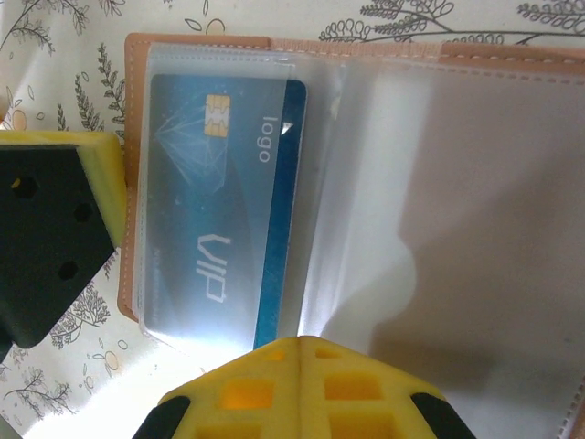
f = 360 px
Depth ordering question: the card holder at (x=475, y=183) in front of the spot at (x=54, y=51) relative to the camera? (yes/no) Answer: Yes
